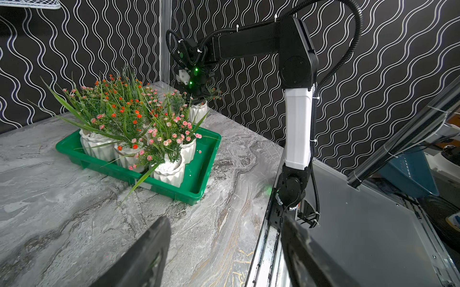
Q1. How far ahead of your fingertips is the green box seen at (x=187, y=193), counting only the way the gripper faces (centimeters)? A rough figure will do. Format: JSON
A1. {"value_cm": 22}

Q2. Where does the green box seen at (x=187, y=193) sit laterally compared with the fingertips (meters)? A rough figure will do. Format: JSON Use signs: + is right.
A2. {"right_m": -0.09}

